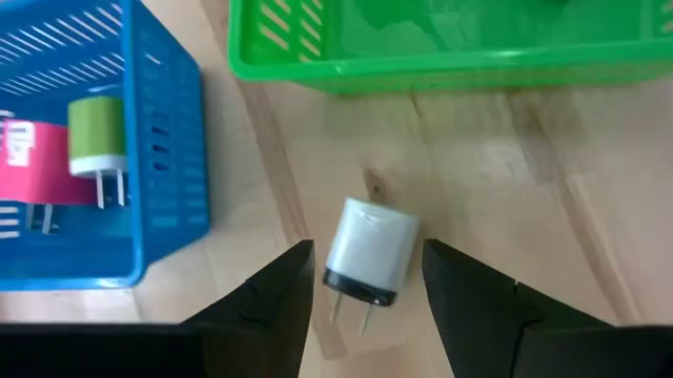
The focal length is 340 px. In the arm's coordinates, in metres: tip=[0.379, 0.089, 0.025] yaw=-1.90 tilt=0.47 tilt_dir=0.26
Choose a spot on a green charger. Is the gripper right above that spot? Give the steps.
Green charger: at (96, 138)
Spot straight below the gripper: (374, 248)
Offset right in the picture ~ -0.123 m
Offset up in the picture ~ 0.045 m
Picture right, in the arm's axes = (cos(yaw), sin(yaw)) = (cos(-1.90), sin(-1.90)) = (-0.323, -0.946)
Picture up, in the arm's axes = (-sin(yaw), cos(yaw)) = (0.946, -0.323)
Move = offset right * picture right + offset up * picture up = -0.123 * (-0.323, -0.946) + 0.045 * (0.946, -0.323) = (0.082, 0.102) m
New position = tip + move = (0.379, 0.089) + (0.082, 0.102) = (0.461, 0.191) m
Distance to move = sqrt(0.082**2 + 0.102**2) = 0.131 m
Lined up (within 0.02 m)? 0.131 >= 0.02, so no
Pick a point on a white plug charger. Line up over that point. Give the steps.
White plug charger: at (370, 258)
Spot straight below the gripper: (374, 248)
Offset right in the picture ~ -0.001 m
Offset up in the picture ~ -0.003 m
Picture right, in the arm's axes = (cos(yaw), sin(yaw)) = (cos(-1.90), sin(-1.90)) = (-0.323, -0.946)
Picture up, in the arm's axes = (-sin(yaw), cos(yaw)) = (0.946, -0.323)
Move = offset right * picture right + offset up * picture up = -0.001 * (-0.323, -0.946) + (-0.003) * (0.946, -0.323) = (-0.003, 0.002) m
New position = tip + move = (0.379, 0.089) + (-0.003, 0.002) = (0.376, 0.091) m
Distance to move = sqrt((-0.003)**2 + 0.002**2) = 0.004 m
Lined up before the move (within 0.02 m)? 0.004 < 0.02, so yes
